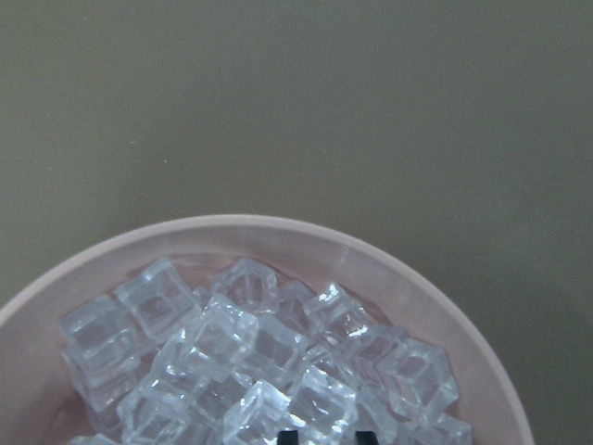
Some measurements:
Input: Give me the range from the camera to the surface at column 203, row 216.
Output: It's about 23.2cm away.
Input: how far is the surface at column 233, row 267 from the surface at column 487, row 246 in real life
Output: ~14.6cm
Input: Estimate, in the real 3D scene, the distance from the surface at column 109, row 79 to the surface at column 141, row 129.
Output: ~3.2cm
